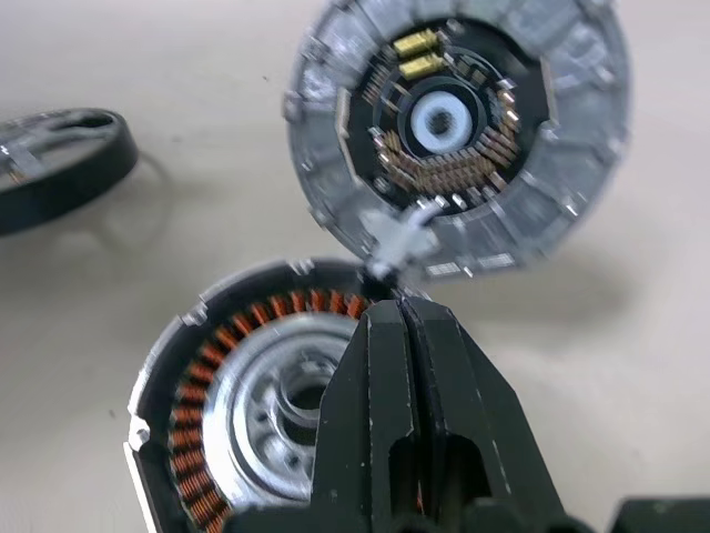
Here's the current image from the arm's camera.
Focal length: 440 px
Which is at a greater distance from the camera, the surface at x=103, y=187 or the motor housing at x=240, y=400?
The surface at x=103, y=187
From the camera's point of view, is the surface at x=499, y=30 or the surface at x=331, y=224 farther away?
The surface at x=331, y=224
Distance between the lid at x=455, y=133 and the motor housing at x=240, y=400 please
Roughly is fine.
0.09 metres
